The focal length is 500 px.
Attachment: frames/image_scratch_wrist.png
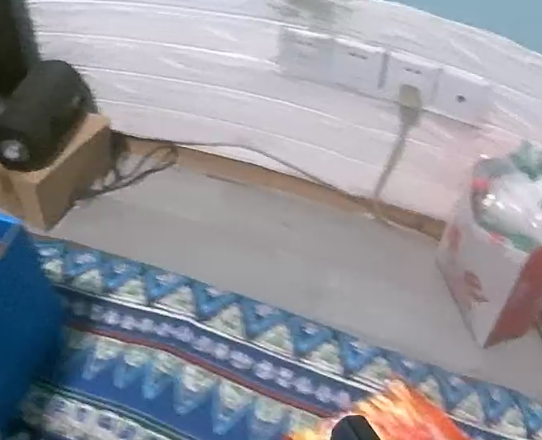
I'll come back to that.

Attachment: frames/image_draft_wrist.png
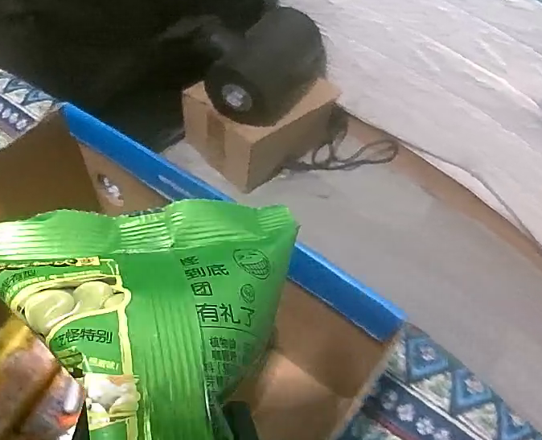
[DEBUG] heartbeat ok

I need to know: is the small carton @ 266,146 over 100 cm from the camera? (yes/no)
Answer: no
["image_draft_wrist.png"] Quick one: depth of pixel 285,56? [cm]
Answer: approximately 78.6 cm
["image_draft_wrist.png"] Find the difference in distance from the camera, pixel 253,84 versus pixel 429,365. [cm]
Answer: approximately 45.0 cm
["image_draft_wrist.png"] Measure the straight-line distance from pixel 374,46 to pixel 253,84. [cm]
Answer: approximately 23.7 cm
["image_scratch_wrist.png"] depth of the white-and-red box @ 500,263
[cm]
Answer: approximately 62.9 cm
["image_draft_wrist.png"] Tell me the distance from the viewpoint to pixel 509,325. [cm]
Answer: approximately 74.3 cm
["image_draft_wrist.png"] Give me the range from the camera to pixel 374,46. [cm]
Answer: approximately 80.7 cm
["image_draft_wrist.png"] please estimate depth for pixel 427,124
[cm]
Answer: approximately 83.7 cm
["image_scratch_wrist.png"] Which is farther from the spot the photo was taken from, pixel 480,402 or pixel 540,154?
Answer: pixel 540,154
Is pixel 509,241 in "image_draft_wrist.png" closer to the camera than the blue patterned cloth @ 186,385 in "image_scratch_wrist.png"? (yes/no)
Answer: no
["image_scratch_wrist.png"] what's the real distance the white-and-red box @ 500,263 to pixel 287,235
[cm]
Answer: approximately 39.4 cm
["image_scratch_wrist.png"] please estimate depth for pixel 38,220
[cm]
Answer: approximately 84.2 cm
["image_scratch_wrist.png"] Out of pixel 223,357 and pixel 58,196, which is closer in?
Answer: pixel 223,357
